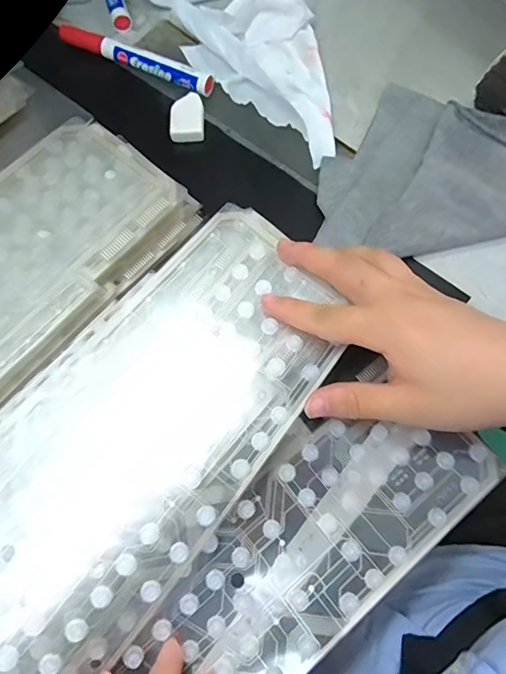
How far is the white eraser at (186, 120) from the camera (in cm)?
37.1
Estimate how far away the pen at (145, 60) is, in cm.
38.7
